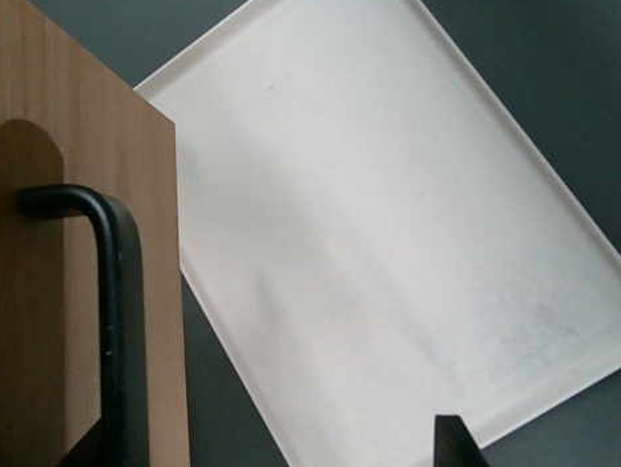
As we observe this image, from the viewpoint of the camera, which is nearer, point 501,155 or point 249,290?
point 501,155

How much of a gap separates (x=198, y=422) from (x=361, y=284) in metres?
0.168

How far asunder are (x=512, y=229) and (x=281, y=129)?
19.3 centimetres

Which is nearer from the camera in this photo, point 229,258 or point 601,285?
point 601,285

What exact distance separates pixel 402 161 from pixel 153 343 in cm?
24.5

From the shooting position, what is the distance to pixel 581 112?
365 mm

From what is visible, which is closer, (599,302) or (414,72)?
(599,302)

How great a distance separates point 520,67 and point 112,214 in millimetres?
339

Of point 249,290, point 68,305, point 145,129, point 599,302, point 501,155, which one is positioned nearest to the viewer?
point 68,305

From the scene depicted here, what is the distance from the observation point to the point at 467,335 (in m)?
0.362

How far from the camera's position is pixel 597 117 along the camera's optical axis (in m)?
0.362

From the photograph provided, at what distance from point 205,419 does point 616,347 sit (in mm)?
302

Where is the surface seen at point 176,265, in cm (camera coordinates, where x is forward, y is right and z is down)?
(24.4, -6.4, 1.5)

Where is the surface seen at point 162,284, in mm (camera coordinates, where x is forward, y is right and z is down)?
(230, -66, 23)

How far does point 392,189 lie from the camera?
38.9 cm

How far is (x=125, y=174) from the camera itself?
0.217 meters

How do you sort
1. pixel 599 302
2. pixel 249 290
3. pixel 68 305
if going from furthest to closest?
pixel 249 290 → pixel 599 302 → pixel 68 305

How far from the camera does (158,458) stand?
199 mm

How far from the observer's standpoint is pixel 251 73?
429 mm

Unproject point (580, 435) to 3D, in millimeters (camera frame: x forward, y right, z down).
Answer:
(338, 181, 136)

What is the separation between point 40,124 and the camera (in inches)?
6.75

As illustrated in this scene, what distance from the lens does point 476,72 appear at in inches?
15.14

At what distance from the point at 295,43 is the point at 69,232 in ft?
0.999
